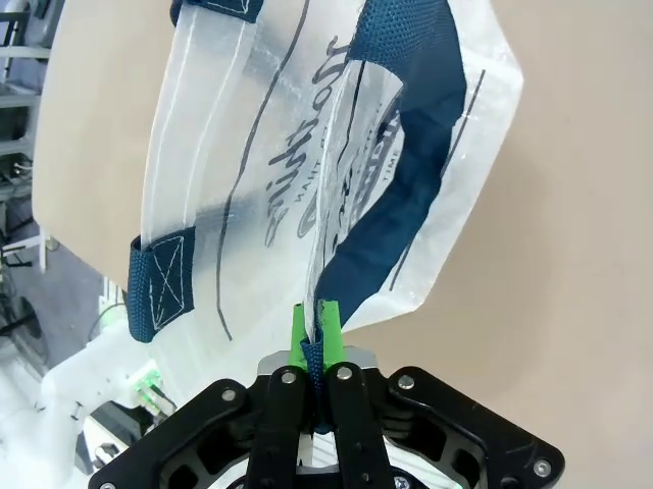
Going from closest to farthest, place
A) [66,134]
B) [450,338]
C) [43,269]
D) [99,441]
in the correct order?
[450,338] < [66,134] < [99,441] < [43,269]

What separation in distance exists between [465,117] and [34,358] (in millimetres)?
3205

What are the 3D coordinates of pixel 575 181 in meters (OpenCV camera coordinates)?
(0.229, -0.064, 0.281)

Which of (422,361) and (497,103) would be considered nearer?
(497,103)

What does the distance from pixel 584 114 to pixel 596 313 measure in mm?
193

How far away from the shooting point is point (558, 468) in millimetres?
63

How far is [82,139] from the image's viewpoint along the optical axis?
0.465 meters

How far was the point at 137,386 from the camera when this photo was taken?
0.661m

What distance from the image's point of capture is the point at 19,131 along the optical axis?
4.567 ft

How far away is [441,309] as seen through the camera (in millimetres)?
348

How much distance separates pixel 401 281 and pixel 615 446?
361 mm

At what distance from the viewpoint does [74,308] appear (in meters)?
1.764

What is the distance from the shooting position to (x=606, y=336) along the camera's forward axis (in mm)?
295

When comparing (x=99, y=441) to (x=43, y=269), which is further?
(x=43, y=269)

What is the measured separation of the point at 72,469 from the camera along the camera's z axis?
17.73 inches

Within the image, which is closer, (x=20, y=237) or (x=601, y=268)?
(x=601, y=268)

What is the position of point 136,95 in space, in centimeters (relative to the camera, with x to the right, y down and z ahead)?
(-25.5, -20.9, 41.5)

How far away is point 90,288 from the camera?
1667 millimetres

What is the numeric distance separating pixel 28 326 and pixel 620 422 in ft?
10.449

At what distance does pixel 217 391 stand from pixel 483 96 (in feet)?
1.039

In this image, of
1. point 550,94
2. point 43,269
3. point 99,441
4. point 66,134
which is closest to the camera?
point 550,94

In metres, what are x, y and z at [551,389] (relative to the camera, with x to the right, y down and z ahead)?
(0.241, 0.148, 0.326)

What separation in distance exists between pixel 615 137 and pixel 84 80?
0.697 metres
